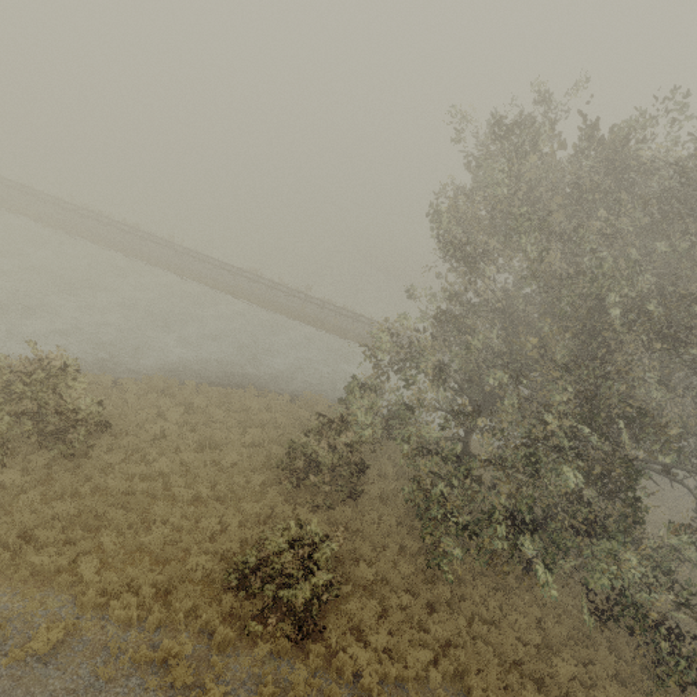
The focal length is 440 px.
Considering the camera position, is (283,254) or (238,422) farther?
(283,254)

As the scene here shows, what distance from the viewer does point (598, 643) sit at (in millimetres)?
13875

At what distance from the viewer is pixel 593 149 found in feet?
37.3

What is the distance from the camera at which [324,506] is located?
1524 cm

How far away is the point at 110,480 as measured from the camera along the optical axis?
13.5 m

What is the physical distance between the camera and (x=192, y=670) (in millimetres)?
9505

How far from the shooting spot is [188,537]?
40.8ft

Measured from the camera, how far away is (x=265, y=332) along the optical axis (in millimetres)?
29127

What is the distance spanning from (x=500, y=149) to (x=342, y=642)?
13.7m

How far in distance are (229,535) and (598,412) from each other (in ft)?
35.6

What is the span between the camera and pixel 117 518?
1228cm

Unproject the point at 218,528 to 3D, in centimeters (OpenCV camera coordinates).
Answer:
(-374, 526, 1306)

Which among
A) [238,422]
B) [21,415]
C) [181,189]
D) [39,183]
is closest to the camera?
[21,415]

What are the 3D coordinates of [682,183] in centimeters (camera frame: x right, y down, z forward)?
(741, -364, 929)

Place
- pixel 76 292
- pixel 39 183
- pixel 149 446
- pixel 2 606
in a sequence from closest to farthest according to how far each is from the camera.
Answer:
pixel 2 606 → pixel 149 446 → pixel 76 292 → pixel 39 183

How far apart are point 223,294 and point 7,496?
2206 centimetres

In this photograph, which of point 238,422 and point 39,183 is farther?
point 39,183

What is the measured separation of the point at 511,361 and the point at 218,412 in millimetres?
11551

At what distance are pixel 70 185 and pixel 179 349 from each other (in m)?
34.1

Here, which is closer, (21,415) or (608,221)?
(608,221)
